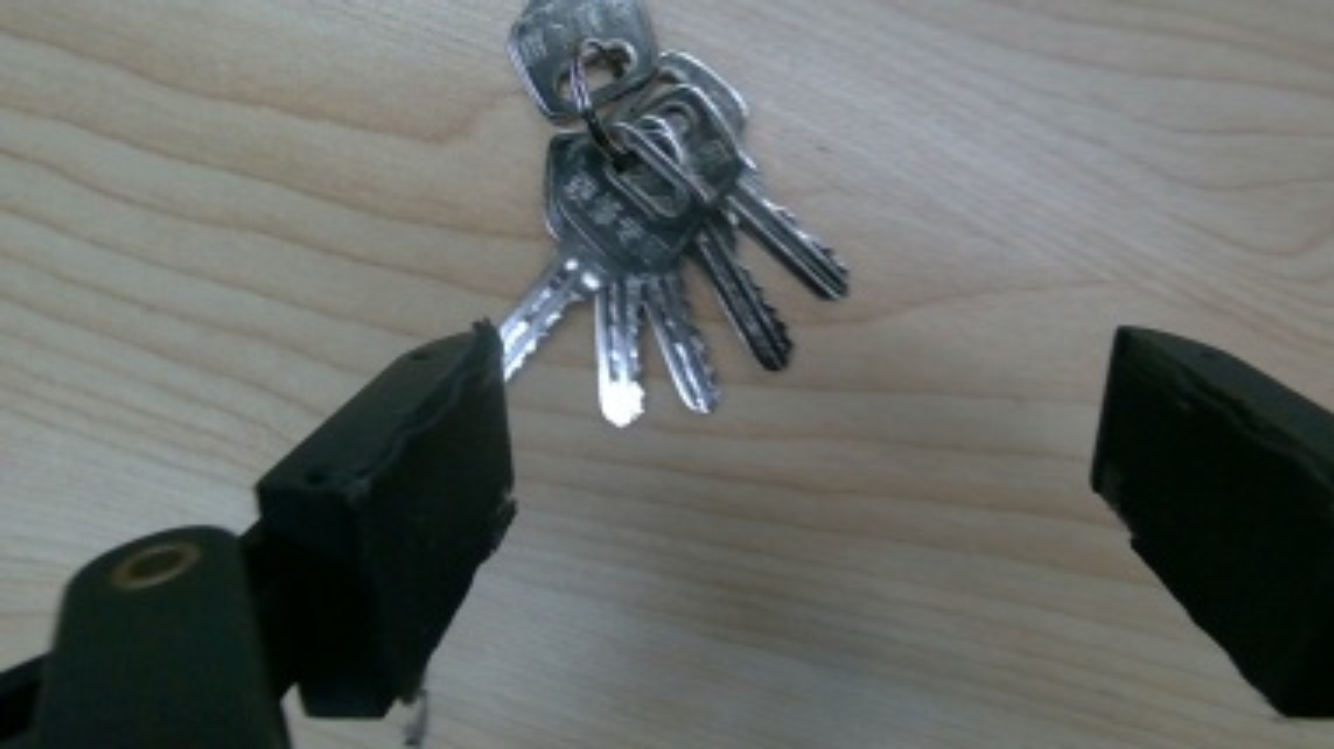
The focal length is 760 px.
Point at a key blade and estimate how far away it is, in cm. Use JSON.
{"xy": [667, 306], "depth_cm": 13.5}
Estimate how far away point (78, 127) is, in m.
0.13
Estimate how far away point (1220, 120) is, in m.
0.14
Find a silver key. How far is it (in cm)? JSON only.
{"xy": [586, 5], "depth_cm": 13.0}
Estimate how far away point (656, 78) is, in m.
0.13
